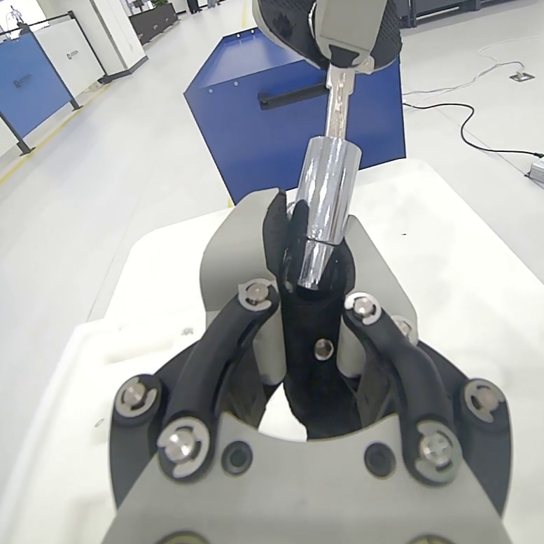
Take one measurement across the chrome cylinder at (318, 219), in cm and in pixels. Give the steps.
True size ≈ 5.0 cm
Edges: (304, 286), (337, 137)
Apparent size = √((337 - 304)² + (286 - 137)²) = 153 px
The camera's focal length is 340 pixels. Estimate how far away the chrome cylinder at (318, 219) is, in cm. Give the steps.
Distance from the camera = focal length × true size / apparent size = 340 × 5.0 / 153 = 11.1 cm
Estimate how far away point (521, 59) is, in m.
2.467
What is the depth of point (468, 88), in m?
2.299
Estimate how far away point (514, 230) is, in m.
1.256
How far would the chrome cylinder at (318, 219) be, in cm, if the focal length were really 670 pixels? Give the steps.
Distance from the camera = focal length × true size / apparent size = 670 × 5.0 / 153 = 21.9 cm
